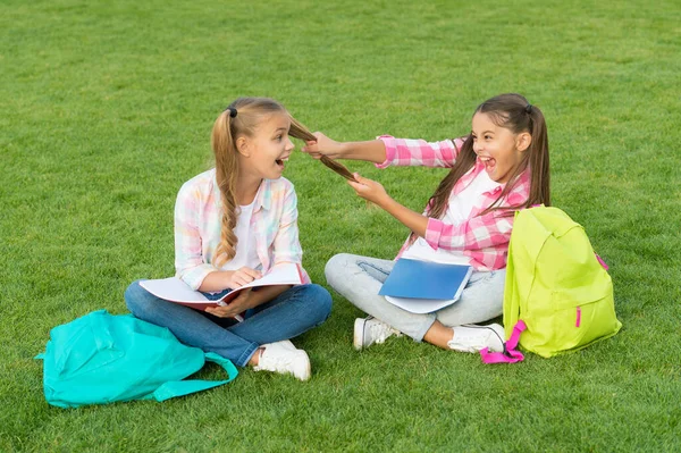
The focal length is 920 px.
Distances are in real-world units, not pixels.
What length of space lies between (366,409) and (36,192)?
364cm

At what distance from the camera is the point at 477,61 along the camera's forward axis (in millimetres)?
10148

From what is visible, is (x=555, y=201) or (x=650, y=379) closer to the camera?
(x=650, y=379)

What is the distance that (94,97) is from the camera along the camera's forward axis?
29.1 feet

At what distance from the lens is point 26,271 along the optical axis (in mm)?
4887

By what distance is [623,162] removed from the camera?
6.54m

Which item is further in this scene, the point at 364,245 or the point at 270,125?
the point at 364,245

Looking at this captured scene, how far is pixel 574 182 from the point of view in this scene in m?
6.20

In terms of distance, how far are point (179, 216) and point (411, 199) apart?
8.19ft

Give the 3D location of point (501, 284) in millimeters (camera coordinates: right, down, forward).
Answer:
(706, 255, 4043)

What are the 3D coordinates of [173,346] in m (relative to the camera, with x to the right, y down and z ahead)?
(-0.67, 0.48, 3.66)

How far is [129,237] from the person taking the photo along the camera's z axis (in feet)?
17.7

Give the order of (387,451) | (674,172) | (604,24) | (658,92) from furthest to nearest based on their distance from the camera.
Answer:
(604,24) → (658,92) → (674,172) → (387,451)

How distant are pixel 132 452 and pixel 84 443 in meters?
0.19

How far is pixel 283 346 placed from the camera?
385cm

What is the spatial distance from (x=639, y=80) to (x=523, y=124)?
5.34 m

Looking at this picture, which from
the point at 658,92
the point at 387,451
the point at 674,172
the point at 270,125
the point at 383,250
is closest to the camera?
the point at 387,451

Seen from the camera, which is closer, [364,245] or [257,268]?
[257,268]

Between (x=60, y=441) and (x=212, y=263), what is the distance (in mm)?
1037

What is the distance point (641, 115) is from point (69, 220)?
476cm

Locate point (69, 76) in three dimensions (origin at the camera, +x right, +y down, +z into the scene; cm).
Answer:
(-286, -159, 973)

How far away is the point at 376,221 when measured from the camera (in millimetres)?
5711

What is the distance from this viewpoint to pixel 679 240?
510cm
